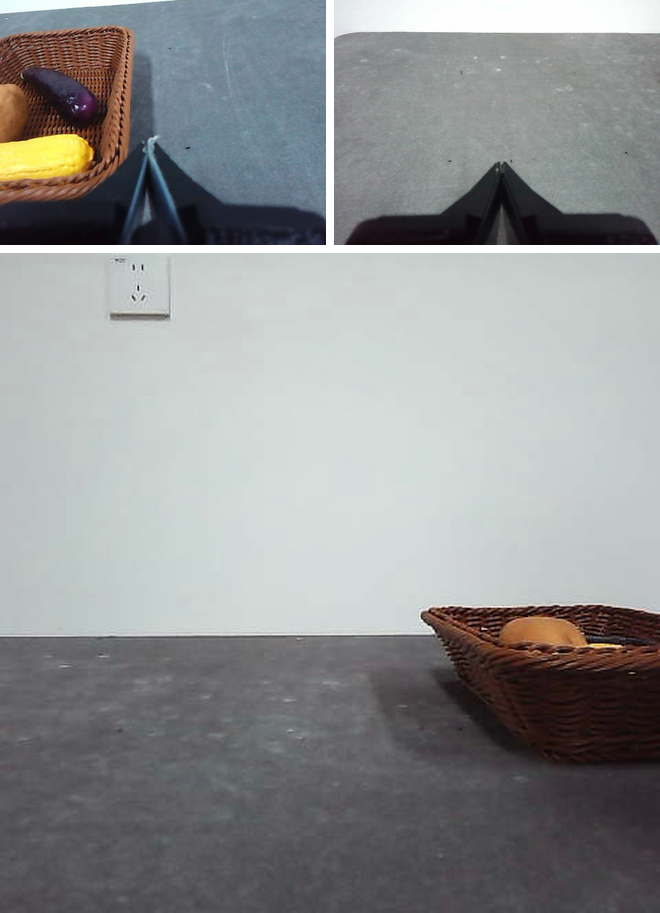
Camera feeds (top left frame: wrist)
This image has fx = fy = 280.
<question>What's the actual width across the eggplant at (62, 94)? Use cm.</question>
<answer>3.8 cm</answer>
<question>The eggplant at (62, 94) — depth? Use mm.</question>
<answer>302 mm</answer>
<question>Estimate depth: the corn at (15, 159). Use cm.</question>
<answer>21.7 cm</answer>
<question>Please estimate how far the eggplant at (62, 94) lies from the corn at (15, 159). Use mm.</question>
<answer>99 mm</answer>
